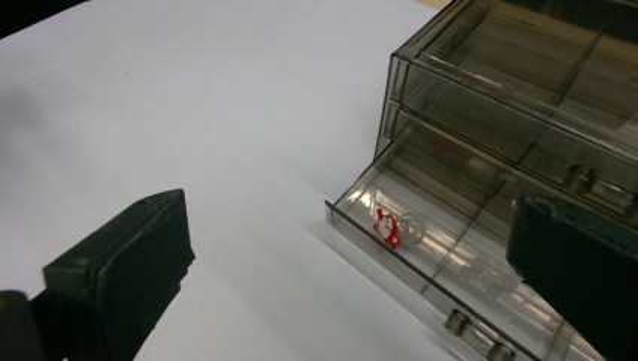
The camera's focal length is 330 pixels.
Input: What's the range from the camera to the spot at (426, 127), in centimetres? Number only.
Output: 19.0
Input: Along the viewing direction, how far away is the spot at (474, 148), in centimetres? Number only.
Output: 17.5
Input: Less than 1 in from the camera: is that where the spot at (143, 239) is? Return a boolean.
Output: false
